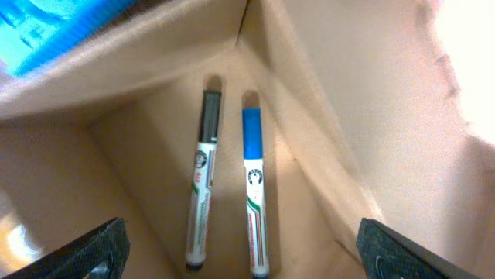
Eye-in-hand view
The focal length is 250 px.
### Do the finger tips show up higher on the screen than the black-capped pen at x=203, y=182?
no

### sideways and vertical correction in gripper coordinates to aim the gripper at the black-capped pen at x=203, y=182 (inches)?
1.3 inches to the left, then 1.5 inches down

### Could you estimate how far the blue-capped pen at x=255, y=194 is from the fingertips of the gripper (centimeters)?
10.1 centimeters

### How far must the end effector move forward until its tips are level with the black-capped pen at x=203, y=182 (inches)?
3.5 inches

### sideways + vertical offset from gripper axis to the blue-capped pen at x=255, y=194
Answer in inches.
0.3 inches to the right, then 1.9 inches down

